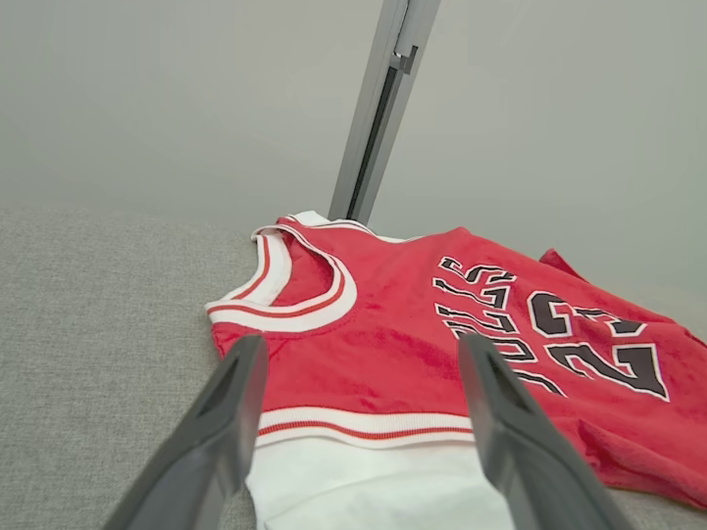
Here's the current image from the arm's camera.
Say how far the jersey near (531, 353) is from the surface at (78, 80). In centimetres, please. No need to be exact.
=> About 58 cm.
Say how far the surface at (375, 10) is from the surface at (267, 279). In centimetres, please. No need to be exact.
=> About 46 cm.
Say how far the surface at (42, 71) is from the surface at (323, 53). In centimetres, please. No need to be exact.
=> About 32 cm.
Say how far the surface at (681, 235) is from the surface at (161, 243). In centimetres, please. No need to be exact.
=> About 97 cm.
